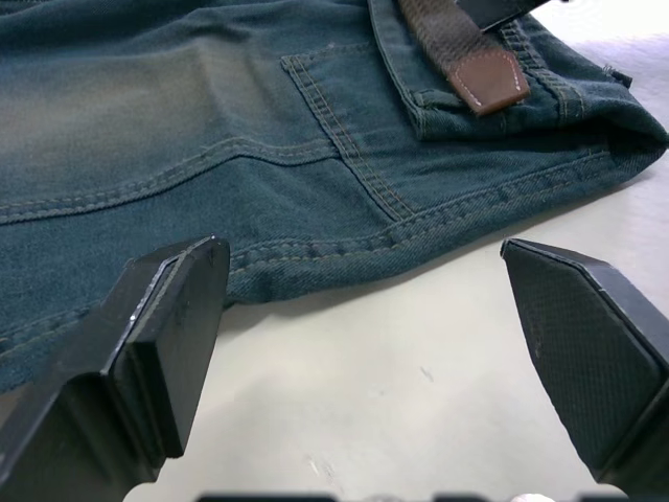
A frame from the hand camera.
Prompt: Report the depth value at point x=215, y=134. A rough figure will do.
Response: ~176 millimetres

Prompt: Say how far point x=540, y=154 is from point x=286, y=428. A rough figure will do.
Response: ~146 millimetres

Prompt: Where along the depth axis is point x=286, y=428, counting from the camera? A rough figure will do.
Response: ~133 millimetres

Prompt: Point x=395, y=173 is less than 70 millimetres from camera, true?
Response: no

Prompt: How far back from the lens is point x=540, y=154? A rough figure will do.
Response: ~171 millimetres

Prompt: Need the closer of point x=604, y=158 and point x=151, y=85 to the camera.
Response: point x=604, y=158

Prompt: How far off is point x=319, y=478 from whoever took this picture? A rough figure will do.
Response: ~125 millimetres

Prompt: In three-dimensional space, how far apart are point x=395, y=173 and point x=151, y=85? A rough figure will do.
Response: ~131 millimetres

